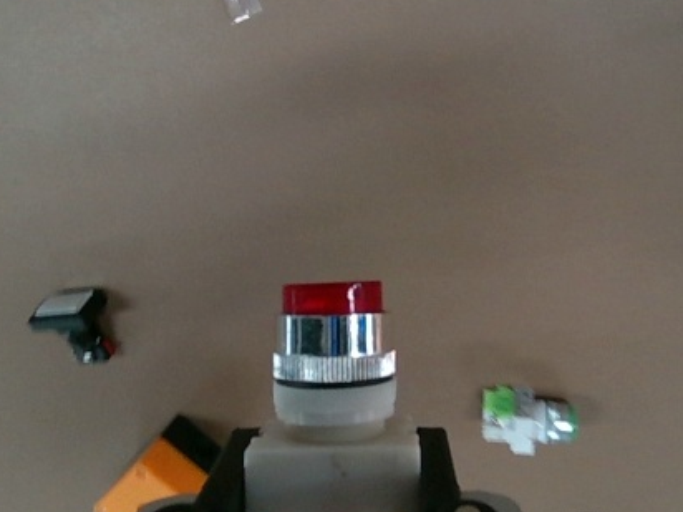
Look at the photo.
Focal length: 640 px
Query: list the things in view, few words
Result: red-capped indicator or button, black switch-like part, orange and black block, white and green part, clear plastic scrap, gripper fingers
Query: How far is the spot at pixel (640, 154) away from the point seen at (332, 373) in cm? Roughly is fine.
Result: 30
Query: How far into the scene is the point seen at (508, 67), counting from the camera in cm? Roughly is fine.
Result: 37
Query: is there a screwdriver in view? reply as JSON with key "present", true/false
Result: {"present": false}
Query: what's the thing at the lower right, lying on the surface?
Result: It's a small white part with a bright green block on one end and a shiny metal collar with a green tip on the other.
